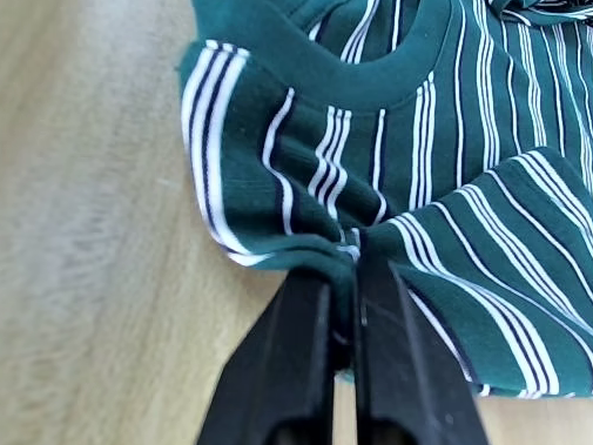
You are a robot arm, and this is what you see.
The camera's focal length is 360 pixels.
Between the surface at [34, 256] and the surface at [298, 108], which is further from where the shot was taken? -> the surface at [298, 108]
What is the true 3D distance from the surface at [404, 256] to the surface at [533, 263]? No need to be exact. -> 7 cm
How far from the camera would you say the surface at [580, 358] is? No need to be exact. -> 13 cm
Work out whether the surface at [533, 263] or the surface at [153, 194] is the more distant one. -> the surface at [533, 263]
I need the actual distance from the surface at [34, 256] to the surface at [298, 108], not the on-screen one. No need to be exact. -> 8 cm
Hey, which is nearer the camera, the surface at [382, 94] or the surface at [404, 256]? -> the surface at [404, 256]
